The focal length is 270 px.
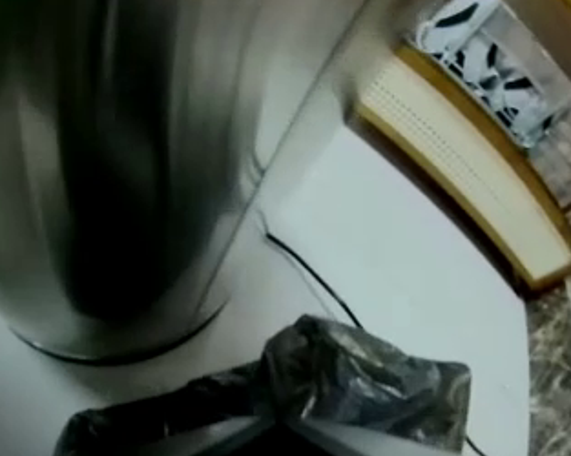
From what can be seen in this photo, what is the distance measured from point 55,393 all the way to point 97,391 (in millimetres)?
32

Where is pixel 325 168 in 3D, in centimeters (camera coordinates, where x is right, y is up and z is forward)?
(6.4, 9.5, 44.3)

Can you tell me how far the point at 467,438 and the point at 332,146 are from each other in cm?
50.8

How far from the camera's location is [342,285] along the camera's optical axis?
31.5 cm

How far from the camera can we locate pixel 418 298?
14.43 inches

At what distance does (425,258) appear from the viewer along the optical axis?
1.422ft

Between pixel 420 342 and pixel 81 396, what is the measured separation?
1.226ft

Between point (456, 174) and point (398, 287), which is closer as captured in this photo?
point (398, 287)

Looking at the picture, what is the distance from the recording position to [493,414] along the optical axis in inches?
12.04

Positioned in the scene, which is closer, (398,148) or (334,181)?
(334,181)

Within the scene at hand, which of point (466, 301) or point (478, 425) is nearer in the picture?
point (478, 425)

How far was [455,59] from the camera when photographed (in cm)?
102.6

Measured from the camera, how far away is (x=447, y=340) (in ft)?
1.14

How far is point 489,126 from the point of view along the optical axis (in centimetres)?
43.3

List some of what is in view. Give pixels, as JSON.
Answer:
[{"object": "black film", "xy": [285, 424]}, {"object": "bin", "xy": [112, 104]}]

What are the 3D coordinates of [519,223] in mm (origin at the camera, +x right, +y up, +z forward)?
(483, 30, 480)

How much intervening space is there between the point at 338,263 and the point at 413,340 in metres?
0.14

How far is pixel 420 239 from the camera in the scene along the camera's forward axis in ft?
1.50
